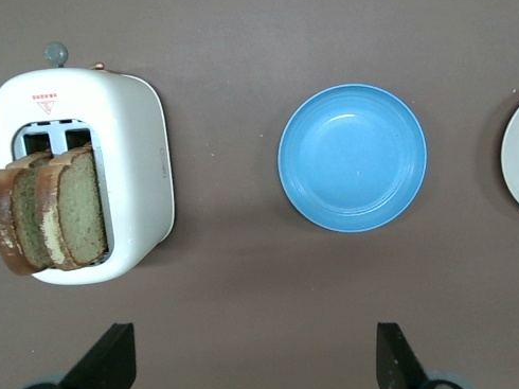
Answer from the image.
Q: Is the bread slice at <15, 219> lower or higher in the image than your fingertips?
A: Higher
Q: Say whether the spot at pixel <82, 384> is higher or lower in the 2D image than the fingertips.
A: Lower
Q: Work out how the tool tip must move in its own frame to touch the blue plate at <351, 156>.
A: Right by 0.103m / up by 0.054m / forward by 0.407m
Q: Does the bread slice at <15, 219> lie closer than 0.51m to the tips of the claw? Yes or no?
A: Yes
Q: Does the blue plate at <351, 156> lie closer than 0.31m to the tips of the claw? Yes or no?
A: No
